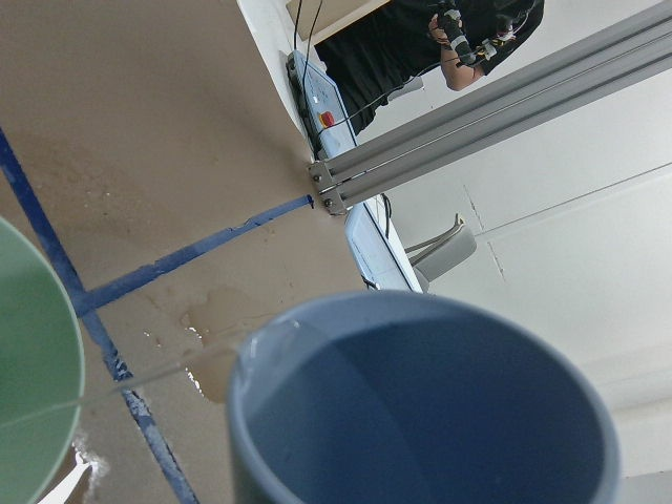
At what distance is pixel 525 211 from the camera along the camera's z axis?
2380 mm

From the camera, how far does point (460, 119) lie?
1.717ft

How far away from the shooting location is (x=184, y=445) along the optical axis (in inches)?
10.75

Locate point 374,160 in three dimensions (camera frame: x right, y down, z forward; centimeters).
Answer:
(4.3, -10.4, 55.9)

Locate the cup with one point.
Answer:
[421,411]

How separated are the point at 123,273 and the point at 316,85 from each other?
82.6cm

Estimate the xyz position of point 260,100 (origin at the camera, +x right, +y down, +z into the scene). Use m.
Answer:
(-0.086, -0.169, 0.547)

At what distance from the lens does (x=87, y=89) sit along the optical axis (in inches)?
12.03

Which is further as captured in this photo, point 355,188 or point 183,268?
point 355,188

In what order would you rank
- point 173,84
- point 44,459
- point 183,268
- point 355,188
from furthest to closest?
point 355,188 → point 173,84 → point 183,268 → point 44,459

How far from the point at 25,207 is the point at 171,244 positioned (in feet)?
0.321

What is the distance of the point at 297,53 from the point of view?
39.15 inches

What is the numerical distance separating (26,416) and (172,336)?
0.120 meters

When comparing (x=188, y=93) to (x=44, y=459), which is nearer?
(x=44, y=459)

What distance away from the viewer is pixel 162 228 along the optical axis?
1.058ft

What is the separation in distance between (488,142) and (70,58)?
397 mm

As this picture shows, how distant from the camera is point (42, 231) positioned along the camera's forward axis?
0.242 meters

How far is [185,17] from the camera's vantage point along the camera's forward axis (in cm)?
45.8
